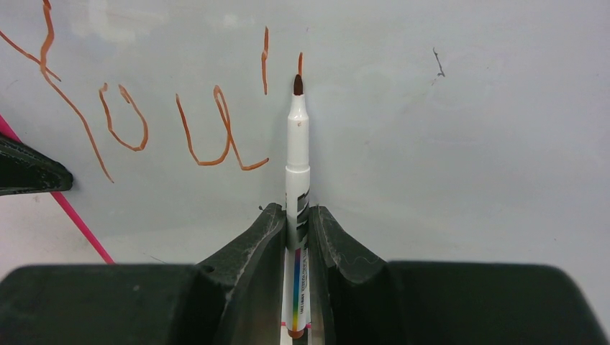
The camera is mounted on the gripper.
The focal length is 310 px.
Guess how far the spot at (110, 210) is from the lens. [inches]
6.9 inches

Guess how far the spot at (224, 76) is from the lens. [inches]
4.5 inches

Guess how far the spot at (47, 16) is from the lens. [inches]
4.1 inches

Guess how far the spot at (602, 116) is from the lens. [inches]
4.4 inches

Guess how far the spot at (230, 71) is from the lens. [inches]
4.5 inches

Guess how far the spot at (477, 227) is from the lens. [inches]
6.3 inches

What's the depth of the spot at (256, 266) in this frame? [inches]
2.9 inches

